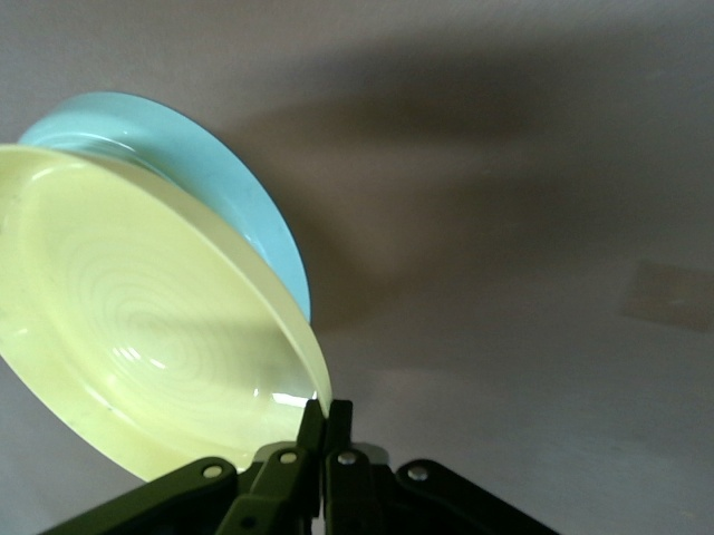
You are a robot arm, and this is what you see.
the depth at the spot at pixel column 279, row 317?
The depth is 0.132 m.
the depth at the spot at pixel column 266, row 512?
The depth is 0.089 m.
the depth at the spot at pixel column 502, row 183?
The depth is 0.152 m.
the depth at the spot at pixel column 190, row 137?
The depth is 0.185 m.
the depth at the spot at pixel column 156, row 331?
The depth is 0.176 m.
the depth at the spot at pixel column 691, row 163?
The depth is 0.130 m.
